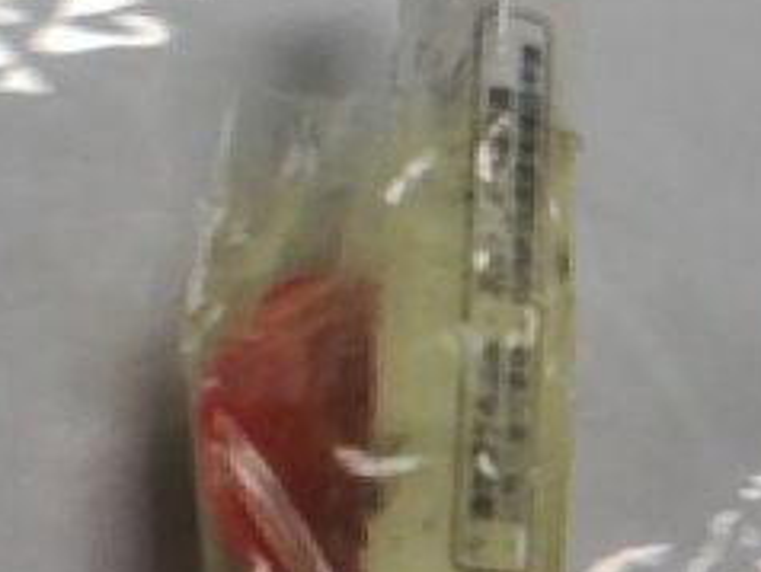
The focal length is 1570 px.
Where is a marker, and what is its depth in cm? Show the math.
Location: (458, 244)
Endpoints: (371, 447), (566, 451)
Size in pixels = sqrt((566 - 371)^2 + (451 - 447)^2) = 195 px
True size: about 1.3 cm
Distance = focal length * true size / size in pixels = 1570 * 1.3 / 195 = 10.5 cm
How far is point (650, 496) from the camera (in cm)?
17.1
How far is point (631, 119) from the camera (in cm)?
18.4
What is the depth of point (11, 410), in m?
0.136
